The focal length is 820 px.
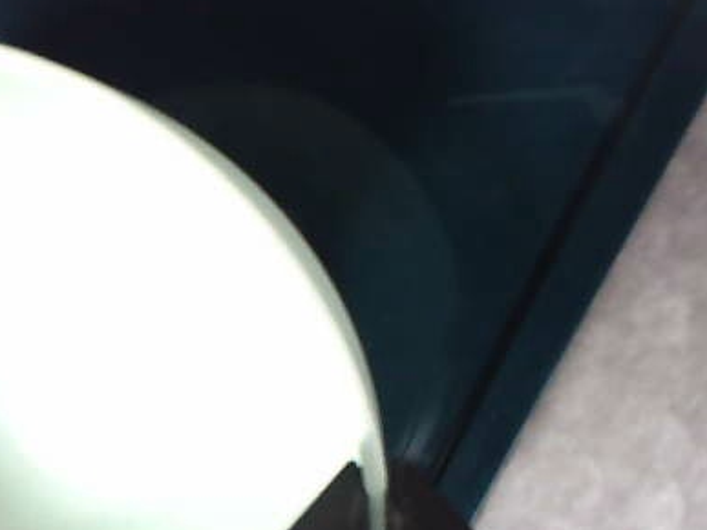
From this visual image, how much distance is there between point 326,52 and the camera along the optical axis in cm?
16.0

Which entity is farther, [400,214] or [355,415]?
[400,214]

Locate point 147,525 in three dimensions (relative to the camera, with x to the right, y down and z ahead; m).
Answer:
(-0.041, 0.052, 0.165)

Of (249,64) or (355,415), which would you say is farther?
(249,64)

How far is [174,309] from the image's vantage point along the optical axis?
15.9cm

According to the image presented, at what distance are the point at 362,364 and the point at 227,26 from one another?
0.269ft

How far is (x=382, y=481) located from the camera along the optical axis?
0.11m

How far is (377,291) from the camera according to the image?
165mm

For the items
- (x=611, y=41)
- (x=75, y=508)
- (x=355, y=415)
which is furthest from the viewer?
(x=75, y=508)

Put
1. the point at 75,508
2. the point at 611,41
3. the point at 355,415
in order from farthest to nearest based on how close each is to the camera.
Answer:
the point at 75,508, the point at 611,41, the point at 355,415

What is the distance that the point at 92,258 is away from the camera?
158 millimetres

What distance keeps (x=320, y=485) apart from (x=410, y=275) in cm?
4.5

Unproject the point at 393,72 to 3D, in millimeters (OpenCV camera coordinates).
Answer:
(8, -37, 158)

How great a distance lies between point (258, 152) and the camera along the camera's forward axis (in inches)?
6.52

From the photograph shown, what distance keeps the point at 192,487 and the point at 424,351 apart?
0.174 feet

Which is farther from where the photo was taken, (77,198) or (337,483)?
(77,198)

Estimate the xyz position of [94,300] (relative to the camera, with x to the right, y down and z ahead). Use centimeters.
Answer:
(-5.0, 0.7, 16.2)

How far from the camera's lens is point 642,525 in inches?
6.50

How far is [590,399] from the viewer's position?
163 mm

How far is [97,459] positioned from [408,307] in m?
0.07

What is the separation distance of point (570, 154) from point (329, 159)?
0.05 meters

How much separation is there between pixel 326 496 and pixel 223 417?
54mm

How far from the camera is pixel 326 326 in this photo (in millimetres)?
107
